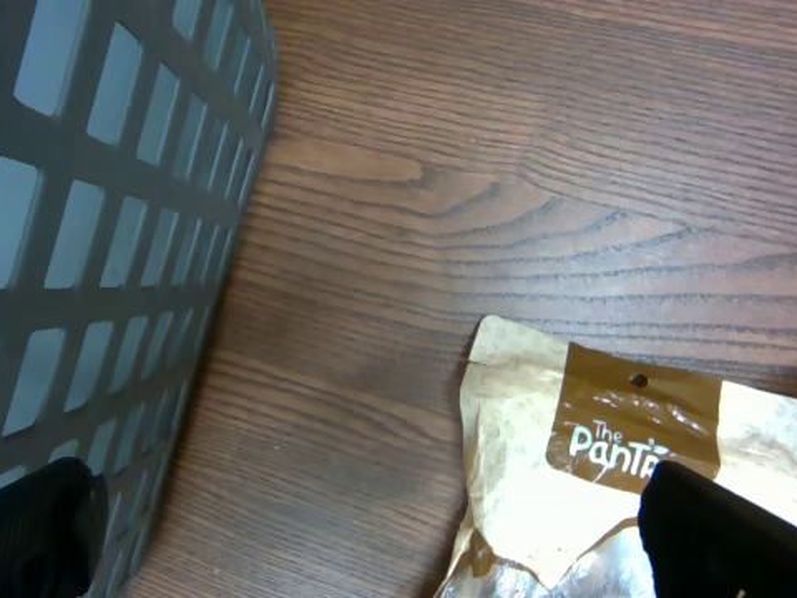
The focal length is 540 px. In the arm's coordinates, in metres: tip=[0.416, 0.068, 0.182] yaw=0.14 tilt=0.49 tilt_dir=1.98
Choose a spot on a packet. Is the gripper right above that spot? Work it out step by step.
Packet: pixel (576, 416)
Going straight down, the gripper lands at: (404, 372)
Error right in the image ≈ 0.079 m
Error up in the image ≈ -0.015 m
Image right, in the arm's axes = (cos(yaw), sin(yaw)) = (cos(0.14), sin(0.14)) = (0.990, 0.140)
Image up, in the arm's axes = (-sin(yaw), cos(yaw)) = (-0.140, 0.990)
Move = error right · image right + error up · image up = 0.079 · (0.990, 0.140) + (-0.015) · (-0.140, 0.990) = (0.080, -0.004) m
Goal = tip + move = (0.416, 0.068) + (0.080, -0.004) = (0.496, 0.064) m
Distance to move = √(0.080² + (-0.004)²) = 0.080 m
Lined up (within 0.02 m)? 0.080 ≥ 0.02, so no
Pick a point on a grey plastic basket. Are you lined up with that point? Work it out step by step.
Grey plastic basket: pixel (48, 125)
Going straight down, the gripper lands at: (404, 372)
Error right in the image ≈ -0.075 m
Error up in the image ≈ 0.075 m
Image right, in the arm's axes = (cos(yaw), sin(yaw)) = (cos(0.14), sin(0.14)) = (0.990, 0.140)
Image up, in the arm's axes = (-sin(yaw), cos(yaw)) = (-0.140, 0.990)
Move = error right · image right + error up · image up = -0.075 · (0.990, 0.140) + 0.075 · (-0.140, 0.990) = (-0.085, 0.064) m
Goal = tip + move = (0.416, 0.068) + (-0.085, 0.064) = (0.331, 0.132) m
Distance to move = √((-0.085)² + 0.064²) = 0.106 m
Lined up (within 0.02 m)? 0.106 ≥ 0.02, so no
